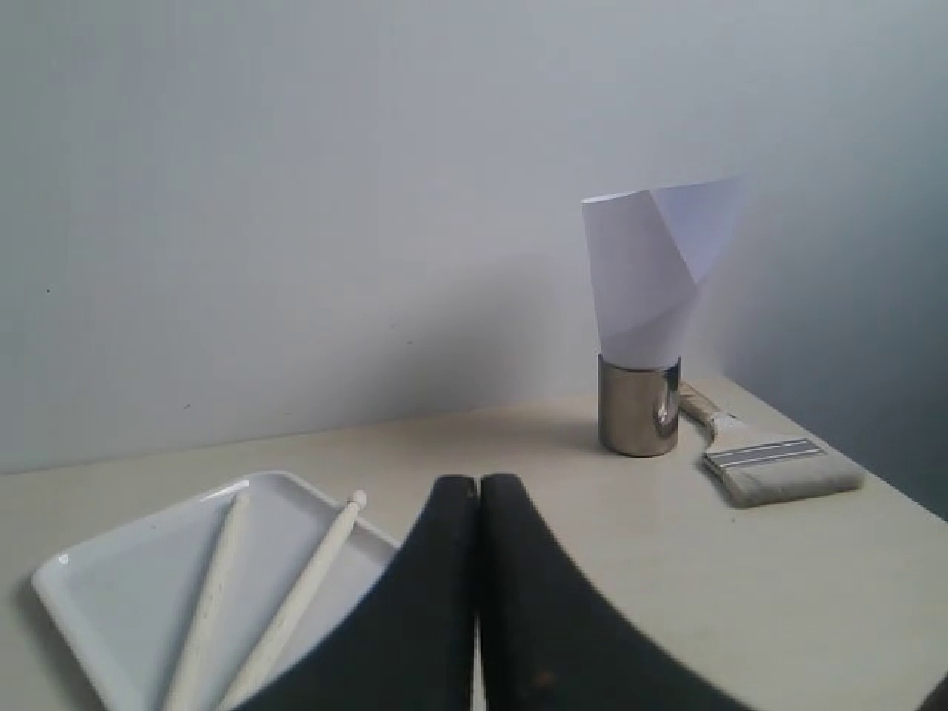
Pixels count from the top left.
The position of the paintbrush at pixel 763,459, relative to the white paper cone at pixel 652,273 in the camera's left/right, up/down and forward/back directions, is 4 inches right, 6 inches down and 2 inches forward.
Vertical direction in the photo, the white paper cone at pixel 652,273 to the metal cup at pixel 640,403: down.
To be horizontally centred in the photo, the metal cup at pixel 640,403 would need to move left.
